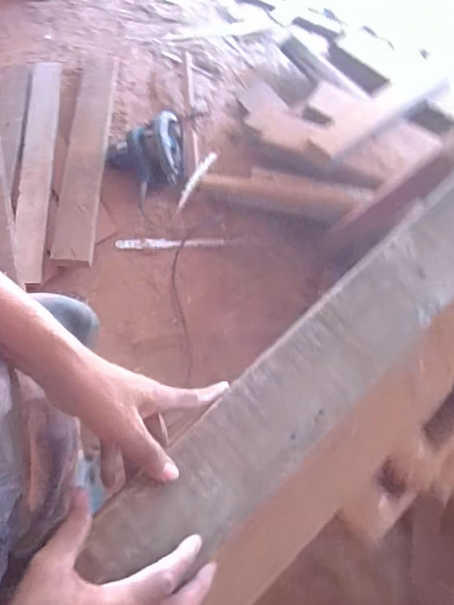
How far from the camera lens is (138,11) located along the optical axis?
141.9 cm

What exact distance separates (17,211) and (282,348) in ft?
3.236

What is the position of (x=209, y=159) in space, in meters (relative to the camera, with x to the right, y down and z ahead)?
(-0.055, -0.414, 1.310)

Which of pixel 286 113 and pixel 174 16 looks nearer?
pixel 286 113

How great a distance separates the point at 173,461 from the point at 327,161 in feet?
3.103

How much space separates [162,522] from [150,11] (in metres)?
1.529

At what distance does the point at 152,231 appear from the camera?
1.319 m

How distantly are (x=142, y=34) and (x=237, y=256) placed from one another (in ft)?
2.604

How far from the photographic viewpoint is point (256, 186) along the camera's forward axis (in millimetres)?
1271

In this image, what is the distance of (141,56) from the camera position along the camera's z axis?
1.399 meters

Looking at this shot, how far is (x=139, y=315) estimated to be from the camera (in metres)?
1.323

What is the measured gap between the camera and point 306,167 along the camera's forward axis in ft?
4.009

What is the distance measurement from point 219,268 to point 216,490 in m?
0.916

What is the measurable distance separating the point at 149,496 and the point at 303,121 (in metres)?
1.092

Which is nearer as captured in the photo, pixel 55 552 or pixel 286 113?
pixel 55 552

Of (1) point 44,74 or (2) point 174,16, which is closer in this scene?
(1) point 44,74

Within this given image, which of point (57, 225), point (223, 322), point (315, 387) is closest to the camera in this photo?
point (315, 387)

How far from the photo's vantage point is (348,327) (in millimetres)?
525

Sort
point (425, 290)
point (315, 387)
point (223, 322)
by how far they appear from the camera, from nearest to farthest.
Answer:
point (315, 387) < point (425, 290) < point (223, 322)

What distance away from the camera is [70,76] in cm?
133.8

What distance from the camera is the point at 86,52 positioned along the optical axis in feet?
4.585

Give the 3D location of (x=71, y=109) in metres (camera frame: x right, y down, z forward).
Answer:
(-0.479, -0.603, 1.334)

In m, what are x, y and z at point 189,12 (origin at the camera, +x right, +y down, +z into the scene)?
(-0.118, -0.951, 1.419)
